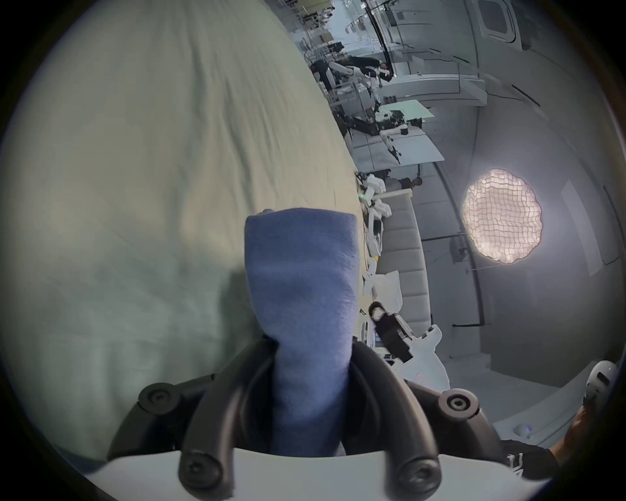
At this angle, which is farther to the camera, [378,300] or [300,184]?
[378,300]

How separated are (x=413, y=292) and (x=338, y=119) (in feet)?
7.986

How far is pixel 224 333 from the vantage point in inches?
5.87

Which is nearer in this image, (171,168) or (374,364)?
(374,364)

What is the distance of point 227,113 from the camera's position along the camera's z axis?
0.172 meters

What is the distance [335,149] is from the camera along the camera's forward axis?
694mm

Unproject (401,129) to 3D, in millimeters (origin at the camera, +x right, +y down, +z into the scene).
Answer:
(1229, -1703, 2039)

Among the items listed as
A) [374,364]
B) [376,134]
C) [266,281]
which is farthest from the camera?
[376,134]

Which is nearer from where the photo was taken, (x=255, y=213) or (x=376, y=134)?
(x=255, y=213)

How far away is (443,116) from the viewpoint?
4111mm

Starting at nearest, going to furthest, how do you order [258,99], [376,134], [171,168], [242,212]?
[171,168], [242,212], [258,99], [376,134]

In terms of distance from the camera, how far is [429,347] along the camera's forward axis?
9.65 inches

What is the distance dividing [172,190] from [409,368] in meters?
0.390

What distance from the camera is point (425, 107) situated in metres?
3.889

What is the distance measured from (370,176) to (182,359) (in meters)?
1.246

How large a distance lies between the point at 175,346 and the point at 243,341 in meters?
0.075

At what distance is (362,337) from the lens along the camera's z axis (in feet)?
2.203

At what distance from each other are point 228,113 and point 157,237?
177 mm

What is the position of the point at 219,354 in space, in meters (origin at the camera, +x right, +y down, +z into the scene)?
(-0.086, 0.095, 0.139)

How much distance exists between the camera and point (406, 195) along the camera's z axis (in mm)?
1323

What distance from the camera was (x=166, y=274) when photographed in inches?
4.33

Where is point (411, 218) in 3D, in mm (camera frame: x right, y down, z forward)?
(728, -240, 1232)

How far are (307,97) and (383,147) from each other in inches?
123.13
